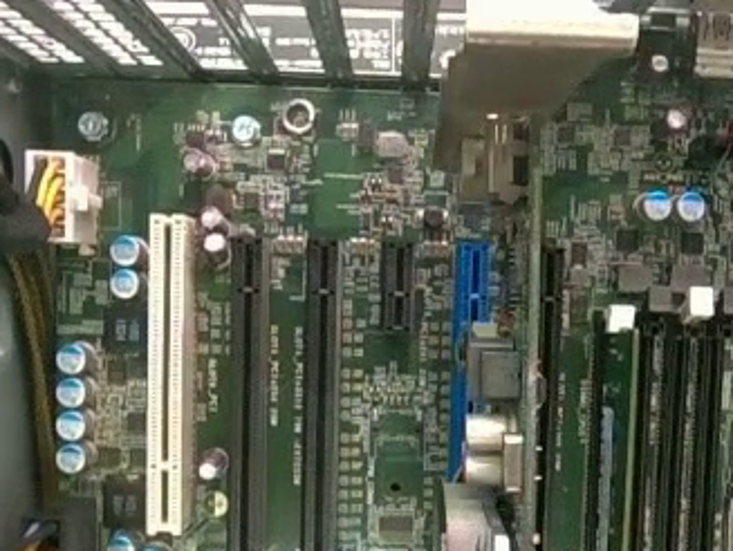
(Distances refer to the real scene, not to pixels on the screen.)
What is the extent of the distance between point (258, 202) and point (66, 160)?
0.166ft

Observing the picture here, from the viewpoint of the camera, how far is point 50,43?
222mm

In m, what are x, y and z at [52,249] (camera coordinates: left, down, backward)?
(0.085, -0.007, -0.250)

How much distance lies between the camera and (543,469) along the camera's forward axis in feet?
0.807

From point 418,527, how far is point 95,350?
10.3cm

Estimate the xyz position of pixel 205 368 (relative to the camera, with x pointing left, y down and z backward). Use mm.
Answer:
(45, 26, -249)

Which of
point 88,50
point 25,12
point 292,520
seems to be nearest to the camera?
point 25,12

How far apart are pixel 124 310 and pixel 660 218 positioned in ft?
0.490

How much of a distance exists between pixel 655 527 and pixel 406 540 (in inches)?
2.83

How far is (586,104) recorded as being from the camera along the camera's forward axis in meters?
0.249

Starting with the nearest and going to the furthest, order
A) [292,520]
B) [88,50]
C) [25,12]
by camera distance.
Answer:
[25,12]
[88,50]
[292,520]

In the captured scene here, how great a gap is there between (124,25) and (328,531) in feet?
0.461

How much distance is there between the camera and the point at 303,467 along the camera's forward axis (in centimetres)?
24.7

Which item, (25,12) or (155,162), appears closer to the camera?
(25,12)

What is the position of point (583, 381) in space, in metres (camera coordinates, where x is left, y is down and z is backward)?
(-0.062, 0.030, -0.246)

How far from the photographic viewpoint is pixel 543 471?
0.246 m

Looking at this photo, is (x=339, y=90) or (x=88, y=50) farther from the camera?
(x=339, y=90)

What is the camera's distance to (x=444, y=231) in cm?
24.9

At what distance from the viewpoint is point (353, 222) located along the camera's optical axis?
250 mm

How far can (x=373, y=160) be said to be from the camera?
25.1cm

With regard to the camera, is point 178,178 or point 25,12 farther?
point 178,178

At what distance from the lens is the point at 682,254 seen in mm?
246
